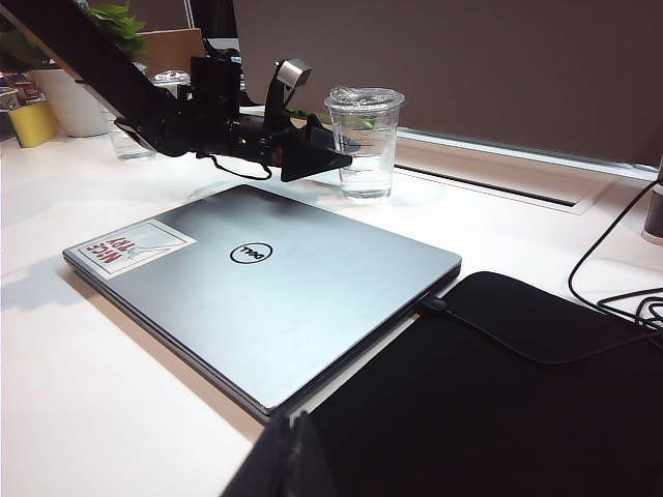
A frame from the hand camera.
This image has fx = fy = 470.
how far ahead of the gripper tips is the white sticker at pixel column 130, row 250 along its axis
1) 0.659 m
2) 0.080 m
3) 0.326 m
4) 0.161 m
3

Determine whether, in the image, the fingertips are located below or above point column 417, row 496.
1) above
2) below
1

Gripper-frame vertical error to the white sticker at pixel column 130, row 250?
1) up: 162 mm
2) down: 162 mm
2

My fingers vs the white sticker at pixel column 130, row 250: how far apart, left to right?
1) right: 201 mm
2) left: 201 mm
2

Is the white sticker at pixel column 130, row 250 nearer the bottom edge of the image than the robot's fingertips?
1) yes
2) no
2

